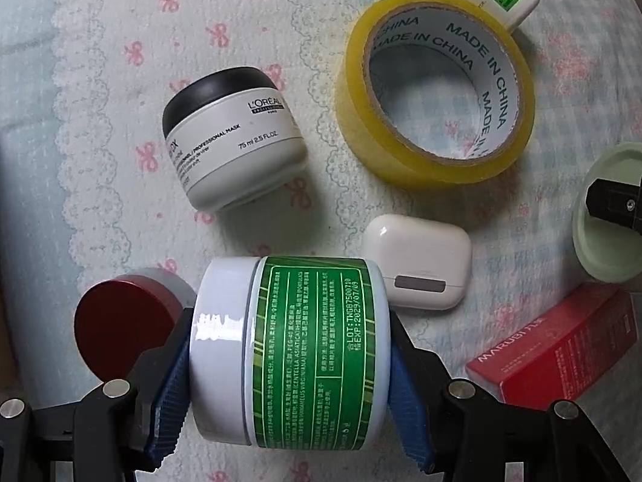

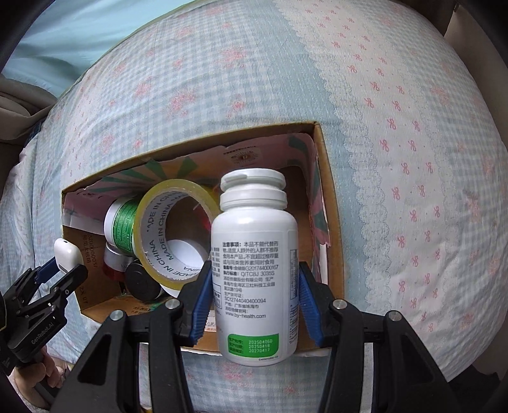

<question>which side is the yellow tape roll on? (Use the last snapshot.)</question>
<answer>left</answer>
